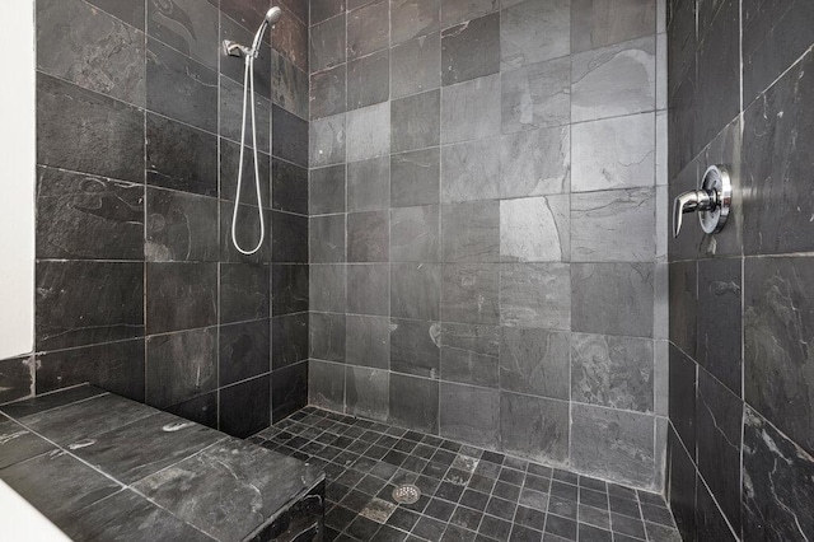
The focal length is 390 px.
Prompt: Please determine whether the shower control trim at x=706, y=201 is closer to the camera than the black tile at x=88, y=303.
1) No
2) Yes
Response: 2

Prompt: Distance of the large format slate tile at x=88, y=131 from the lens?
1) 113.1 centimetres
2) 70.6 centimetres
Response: 1

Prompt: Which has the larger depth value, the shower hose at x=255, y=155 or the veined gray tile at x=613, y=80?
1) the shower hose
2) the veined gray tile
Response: 1

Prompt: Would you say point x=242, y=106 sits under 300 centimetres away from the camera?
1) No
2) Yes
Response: 2

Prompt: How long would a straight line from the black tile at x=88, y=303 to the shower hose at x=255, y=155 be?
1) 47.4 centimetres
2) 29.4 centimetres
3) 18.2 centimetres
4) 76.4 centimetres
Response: 4

